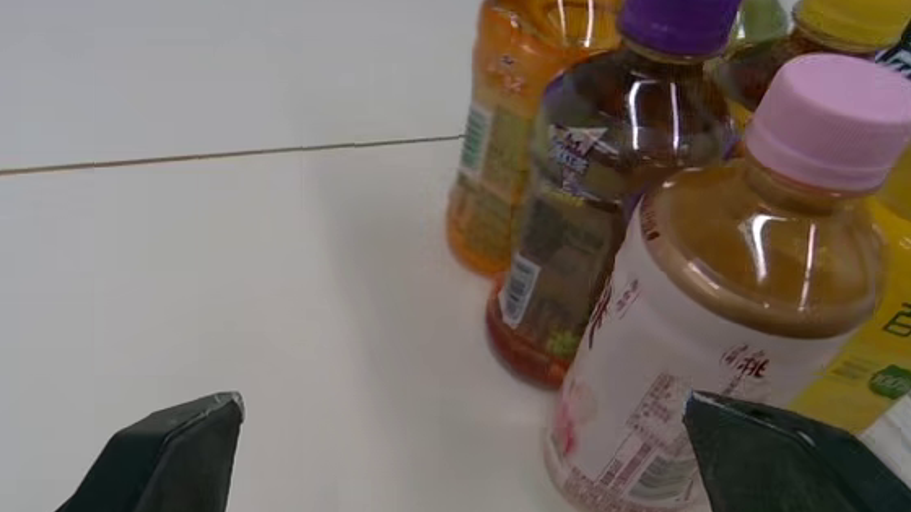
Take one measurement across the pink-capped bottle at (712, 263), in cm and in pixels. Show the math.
Actual size ≈ 6.2 cm
Edge pixels: (645, 196), (822, 373)
Size in the image = √((822 - 645)² + (373 - 196)²) = 250 px
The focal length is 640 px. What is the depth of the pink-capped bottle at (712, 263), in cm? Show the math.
Depth = focal length × actual size / size in the image = 640 × 6.2 / 250 = 15.9 cm
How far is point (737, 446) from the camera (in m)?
0.088
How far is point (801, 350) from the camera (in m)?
0.147
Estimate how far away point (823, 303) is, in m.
0.141
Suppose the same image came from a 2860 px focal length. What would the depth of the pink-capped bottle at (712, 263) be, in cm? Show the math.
Depth = focal length × actual size / size in the image = 2860 × 6.2 / 250 = 70.9 cm
